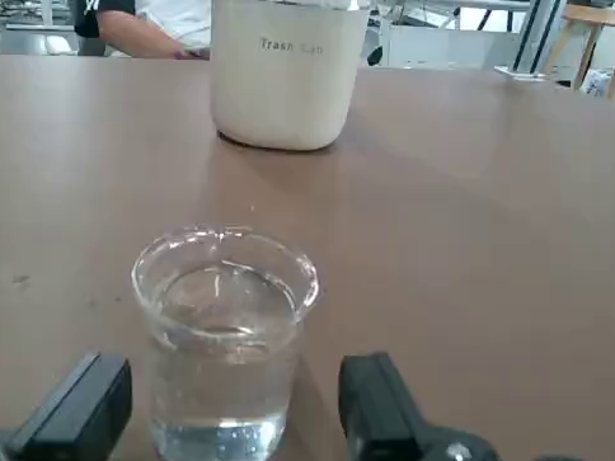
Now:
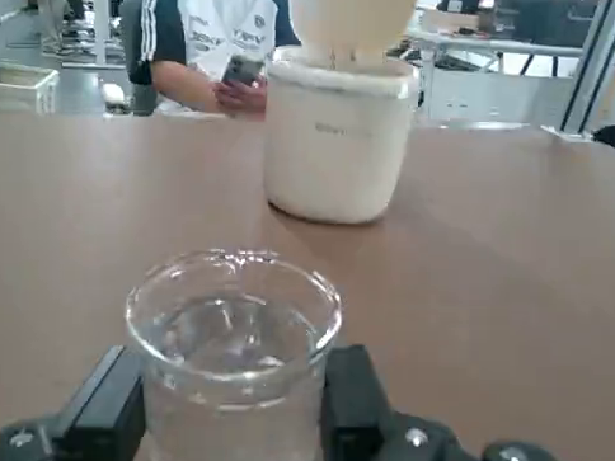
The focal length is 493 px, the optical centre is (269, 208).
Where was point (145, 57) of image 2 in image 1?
[90, 7]
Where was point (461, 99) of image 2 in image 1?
[419, 55]
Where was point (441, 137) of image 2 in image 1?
[397, 76]
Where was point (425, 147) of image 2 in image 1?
[380, 85]
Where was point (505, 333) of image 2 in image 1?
[457, 244]
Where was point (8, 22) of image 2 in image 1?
out of view
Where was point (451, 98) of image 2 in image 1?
[409, 54]
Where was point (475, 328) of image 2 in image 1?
[429, 240]
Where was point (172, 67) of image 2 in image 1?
[119, 17]
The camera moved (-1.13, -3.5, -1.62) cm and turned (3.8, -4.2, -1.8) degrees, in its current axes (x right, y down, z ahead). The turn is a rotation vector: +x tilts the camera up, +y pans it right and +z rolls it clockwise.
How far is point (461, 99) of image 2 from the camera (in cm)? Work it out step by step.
In image 1: (419, 55)
Lens distortion: small
Corrected for the turn = (419, 55) rotated by (-3.8, 4.2, 1.8) degrees = (461, 92)
Parallax in y = 92 - 99 = -7 px, too small to triangulate
Depth ~ 255.1 cm
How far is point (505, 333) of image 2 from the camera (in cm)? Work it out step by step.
In image 1: (457, 244)
Lens distortion: small
Corrected for the turn = (457, 244) rotated by (-3.8, 4.2, 1.8) degrees = (499, 285)
Parallax in y = 285 - 333 = -48 px
Pixels from centre = 285 - 208 = 77 px
Depth = (focal length * move down - pixels from centre * move ahead) / parallax = (493 * (-3.5) - 77 * (-1.62)) / (-48) = (-1725.5 - (-124.74)) / (-48) = -1600.76 / (-48) = 33.3 cm
